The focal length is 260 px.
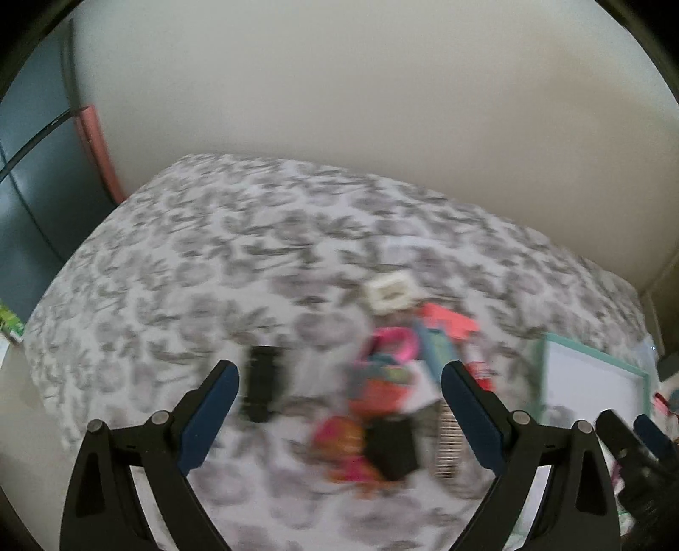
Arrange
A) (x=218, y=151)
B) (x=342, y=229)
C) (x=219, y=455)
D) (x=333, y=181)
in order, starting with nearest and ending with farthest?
(x=219, y=455), (x=342, y=229), (x=333, y=181), (x=218, y=151)

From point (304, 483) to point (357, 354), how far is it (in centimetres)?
14.1

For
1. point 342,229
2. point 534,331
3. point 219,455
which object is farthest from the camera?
point 342,229

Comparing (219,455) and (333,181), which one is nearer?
(219,455)

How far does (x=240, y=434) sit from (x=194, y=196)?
0.46m

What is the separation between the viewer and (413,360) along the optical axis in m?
0.23

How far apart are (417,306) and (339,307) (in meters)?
0.09

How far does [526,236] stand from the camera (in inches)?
14.68

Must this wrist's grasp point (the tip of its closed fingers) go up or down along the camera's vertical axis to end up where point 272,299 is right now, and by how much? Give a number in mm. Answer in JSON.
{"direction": "up", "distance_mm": 25}

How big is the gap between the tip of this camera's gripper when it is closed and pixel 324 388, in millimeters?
127

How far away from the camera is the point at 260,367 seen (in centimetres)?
22.9

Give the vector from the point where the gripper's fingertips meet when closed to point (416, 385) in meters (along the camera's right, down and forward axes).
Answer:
(0.071, 0.050, 0.086)

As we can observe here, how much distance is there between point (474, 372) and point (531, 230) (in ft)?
1.11

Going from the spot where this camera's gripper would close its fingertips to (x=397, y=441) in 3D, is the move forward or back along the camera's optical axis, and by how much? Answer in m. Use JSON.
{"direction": "forward", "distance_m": 0.044}

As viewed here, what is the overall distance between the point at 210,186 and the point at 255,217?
18.4 centimetres

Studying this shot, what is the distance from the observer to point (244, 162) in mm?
527

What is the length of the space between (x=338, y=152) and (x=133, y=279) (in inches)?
17.97

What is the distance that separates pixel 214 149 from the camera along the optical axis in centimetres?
59.0

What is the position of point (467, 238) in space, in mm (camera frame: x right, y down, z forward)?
(202, -82, 365)

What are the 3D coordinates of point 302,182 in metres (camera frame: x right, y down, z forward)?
(-0.067, -0.203, 0.456)

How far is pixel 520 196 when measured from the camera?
0.39 meters

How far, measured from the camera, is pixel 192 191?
467 millimetres

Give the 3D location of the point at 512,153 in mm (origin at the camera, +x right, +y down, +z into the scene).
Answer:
(311, -246, 341)

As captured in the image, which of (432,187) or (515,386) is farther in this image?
(432,187)

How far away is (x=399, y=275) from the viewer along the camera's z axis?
0.939 ft

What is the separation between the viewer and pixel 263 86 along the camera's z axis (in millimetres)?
421

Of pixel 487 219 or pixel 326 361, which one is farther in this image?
pixel 487 219
